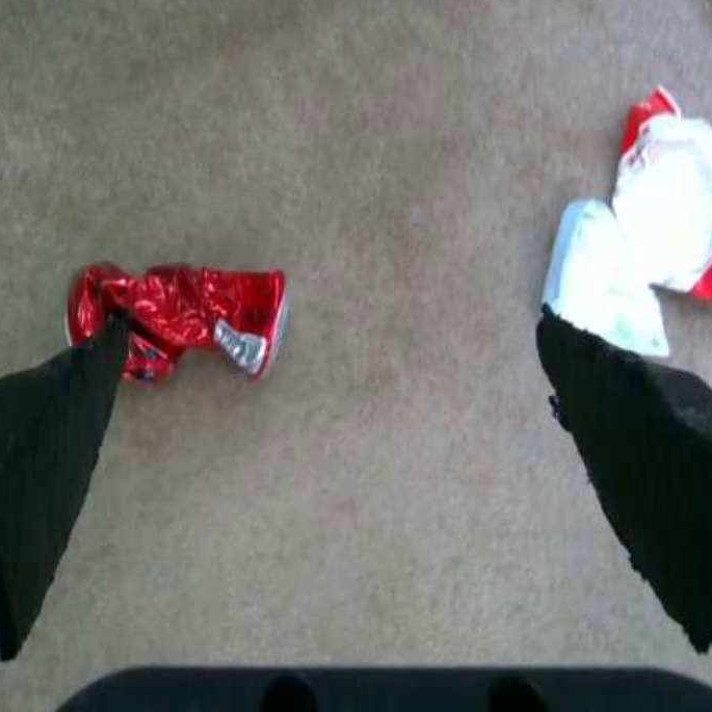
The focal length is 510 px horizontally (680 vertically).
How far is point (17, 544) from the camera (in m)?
0.08
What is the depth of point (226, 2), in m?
0.38
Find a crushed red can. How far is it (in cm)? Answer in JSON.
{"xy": [181, 308], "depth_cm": 29.0}
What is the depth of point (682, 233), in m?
0.38
